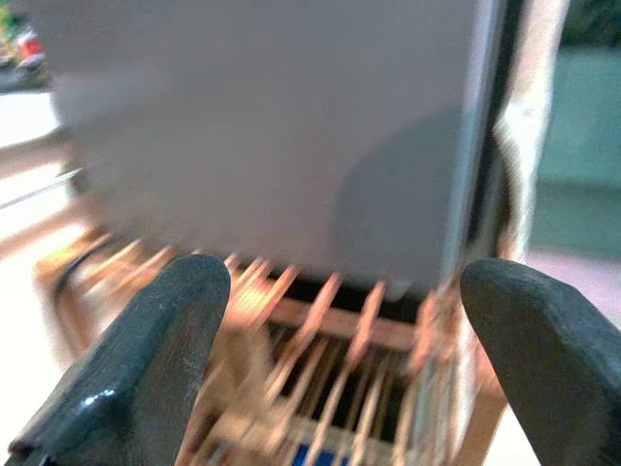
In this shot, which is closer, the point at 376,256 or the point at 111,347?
the point at 111,347

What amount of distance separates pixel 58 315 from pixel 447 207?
46.0 centimetres

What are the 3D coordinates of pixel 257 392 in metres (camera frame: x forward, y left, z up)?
(0.437, 0.064, -0.171)

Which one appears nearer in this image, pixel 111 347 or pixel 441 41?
pixel 111 347

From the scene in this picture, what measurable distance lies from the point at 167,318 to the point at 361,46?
270 mm

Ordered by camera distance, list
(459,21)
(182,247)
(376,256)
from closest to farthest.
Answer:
(459,21) → (376,256) → (182,247)

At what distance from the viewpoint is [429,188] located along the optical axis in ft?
1.061

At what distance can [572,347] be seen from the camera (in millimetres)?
63

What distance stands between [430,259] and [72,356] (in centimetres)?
45.7

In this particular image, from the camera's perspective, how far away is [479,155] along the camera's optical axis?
297 mm

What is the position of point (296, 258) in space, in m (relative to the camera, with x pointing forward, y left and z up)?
(0.410, 0.020, -0.021)

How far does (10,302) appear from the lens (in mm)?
419

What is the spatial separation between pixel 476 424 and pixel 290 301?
193 mm

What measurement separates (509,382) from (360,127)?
26.0 centimetres

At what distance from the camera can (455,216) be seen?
329 mm

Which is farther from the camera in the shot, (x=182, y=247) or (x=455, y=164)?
(x=182, y=247)

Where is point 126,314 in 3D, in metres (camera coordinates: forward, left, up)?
(0.067, 0.032, -0.013)

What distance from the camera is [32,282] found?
437 millimetres

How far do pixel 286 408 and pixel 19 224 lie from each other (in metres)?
0.354

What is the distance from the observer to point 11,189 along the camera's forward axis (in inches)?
15.58

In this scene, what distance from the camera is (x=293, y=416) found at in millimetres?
479

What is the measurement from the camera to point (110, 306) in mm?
526

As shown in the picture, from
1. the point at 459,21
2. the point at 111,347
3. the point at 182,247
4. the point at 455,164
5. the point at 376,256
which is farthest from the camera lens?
the point at 182,247
